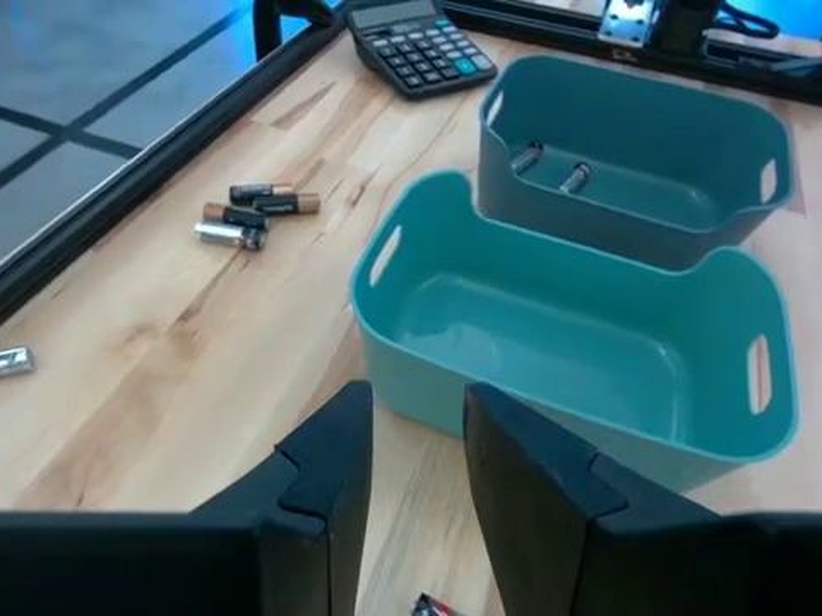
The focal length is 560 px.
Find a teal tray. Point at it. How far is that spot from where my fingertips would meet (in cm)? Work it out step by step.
Where the fingertips would meet: at (422, 410), depth ≈ 11.0 cm
Teal tray: at (612, 339), depth ≈ 35.0 cm
Forward = object depth − fingertip depth = 35.0 − 11.0 = 24.0 cm
Right of the fingertips ≈ 14.2 cm
Down from the fingertips ≈ -0.3 cm
Straight-line distance = √(forward² + right² + down²) = √(24.0² + 14.2² + (-0.3)²) = 27.9 cm
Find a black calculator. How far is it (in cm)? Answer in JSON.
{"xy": [413, 48], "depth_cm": 57.8}
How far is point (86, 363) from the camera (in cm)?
32.7
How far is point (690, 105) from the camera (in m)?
0.426
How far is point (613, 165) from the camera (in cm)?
47.4
